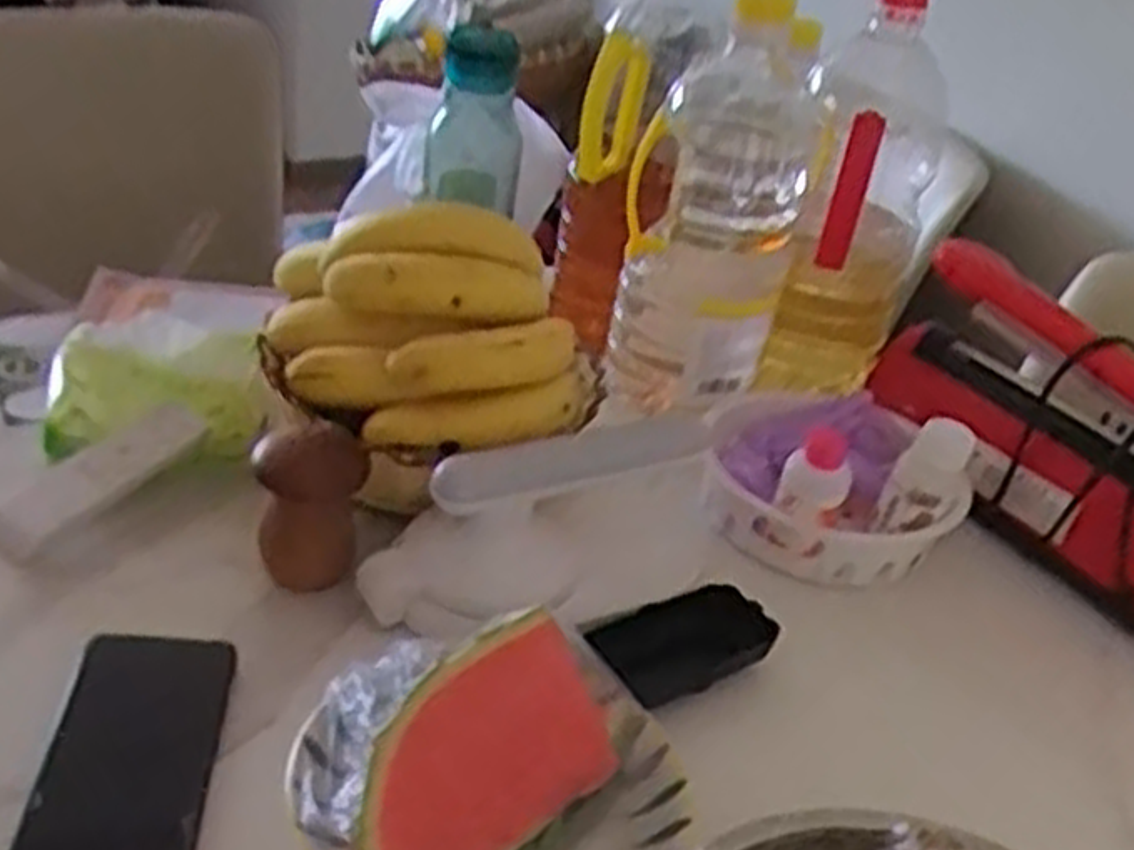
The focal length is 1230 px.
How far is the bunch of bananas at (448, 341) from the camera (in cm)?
70.4
